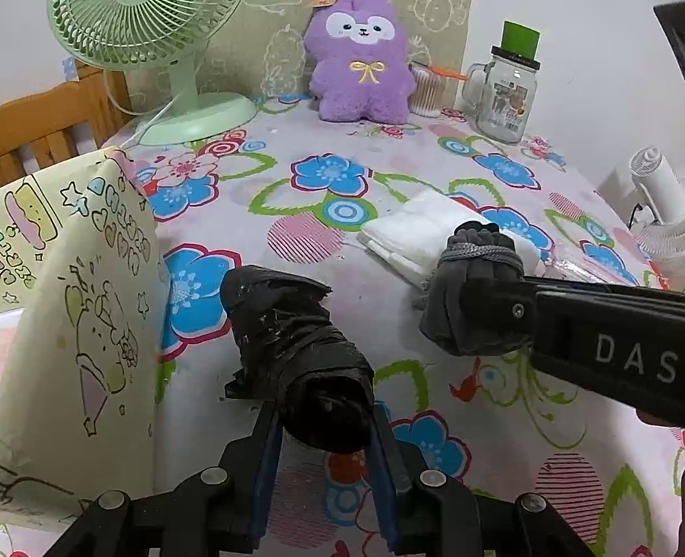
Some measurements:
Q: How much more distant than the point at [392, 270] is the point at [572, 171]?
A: Just about 20.0 cm.
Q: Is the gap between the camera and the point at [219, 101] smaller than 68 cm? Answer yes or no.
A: Yes.
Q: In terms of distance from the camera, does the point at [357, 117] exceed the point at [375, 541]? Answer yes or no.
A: Yes.
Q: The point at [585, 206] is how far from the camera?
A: Somewhere near 33.8 cm.
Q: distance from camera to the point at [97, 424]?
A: 7.7 cm or so.
